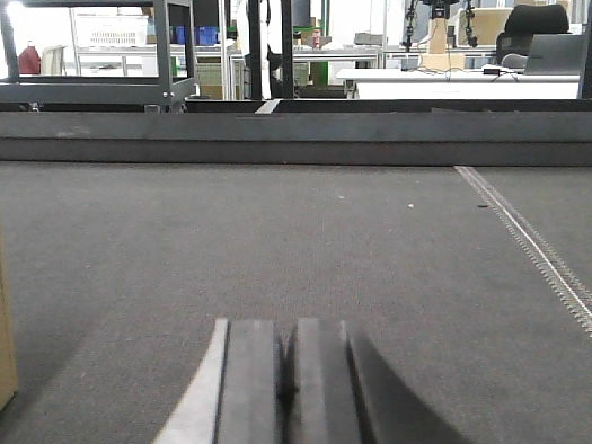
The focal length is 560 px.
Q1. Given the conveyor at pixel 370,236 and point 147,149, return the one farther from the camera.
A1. Point 147,149

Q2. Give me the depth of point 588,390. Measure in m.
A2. 0.381m

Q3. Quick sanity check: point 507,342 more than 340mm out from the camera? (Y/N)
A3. Y

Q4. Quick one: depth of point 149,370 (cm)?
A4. 39.6cm

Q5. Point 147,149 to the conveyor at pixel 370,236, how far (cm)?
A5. 50.2cm

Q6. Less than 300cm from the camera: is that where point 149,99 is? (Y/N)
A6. Y

